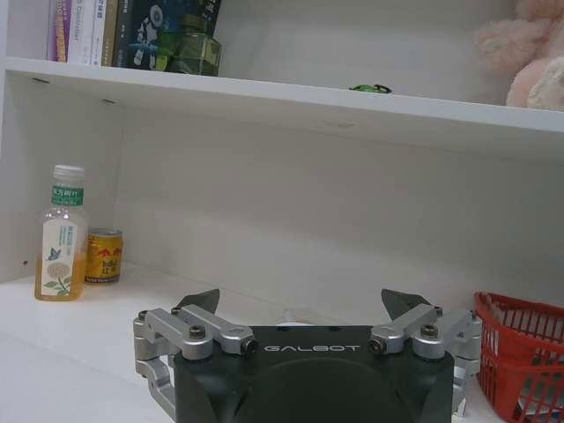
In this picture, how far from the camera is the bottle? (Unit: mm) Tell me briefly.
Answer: About 503 millimeters.
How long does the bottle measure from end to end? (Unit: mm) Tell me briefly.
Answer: 204 millimeters.
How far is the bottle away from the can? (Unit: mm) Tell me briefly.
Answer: approx 99 millimeters
